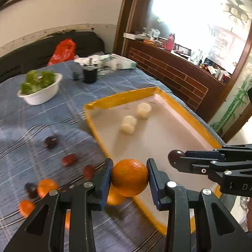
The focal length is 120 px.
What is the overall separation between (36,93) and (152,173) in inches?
12.57

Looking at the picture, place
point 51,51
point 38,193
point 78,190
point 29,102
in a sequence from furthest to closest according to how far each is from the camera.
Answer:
point 51,51 > point 29,102 > point 38,193 > point 78,190

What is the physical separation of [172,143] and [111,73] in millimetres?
377

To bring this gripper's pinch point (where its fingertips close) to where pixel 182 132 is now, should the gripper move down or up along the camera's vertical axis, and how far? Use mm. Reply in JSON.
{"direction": "up", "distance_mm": 23}

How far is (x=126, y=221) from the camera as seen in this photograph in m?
0.14

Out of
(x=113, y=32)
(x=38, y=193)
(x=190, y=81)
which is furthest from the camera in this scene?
(x=113, y=32)

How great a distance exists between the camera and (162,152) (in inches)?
9.61

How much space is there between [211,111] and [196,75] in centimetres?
31.9

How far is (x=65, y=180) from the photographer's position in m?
0.18

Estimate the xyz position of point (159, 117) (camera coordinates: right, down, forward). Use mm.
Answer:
(93, -25, 318)

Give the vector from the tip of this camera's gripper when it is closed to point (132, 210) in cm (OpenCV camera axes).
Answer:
(0.6, 9.9, 3.0)

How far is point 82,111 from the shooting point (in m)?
0.29

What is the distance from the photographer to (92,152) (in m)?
0.23

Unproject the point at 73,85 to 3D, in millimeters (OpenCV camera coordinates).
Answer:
(-184, -143, 370)

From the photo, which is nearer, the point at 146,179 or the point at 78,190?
the point at 78,190

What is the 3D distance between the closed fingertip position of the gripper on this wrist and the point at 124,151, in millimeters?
109

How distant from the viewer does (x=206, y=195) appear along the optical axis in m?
0.06

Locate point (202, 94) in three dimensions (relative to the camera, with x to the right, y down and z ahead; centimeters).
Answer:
(60.0, -25.5, 78.4)

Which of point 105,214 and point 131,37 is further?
point 131,37

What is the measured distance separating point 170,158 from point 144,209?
0.08 m

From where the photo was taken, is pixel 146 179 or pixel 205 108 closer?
pixel 146 179

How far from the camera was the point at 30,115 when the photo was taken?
254 mm

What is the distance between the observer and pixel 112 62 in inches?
19.84

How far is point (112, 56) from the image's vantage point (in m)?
0.55

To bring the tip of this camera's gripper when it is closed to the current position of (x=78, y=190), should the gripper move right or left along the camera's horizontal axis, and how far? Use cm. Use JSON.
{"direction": "left", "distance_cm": 3.8}

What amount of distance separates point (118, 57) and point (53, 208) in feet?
2.07

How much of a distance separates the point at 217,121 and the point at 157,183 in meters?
1.13
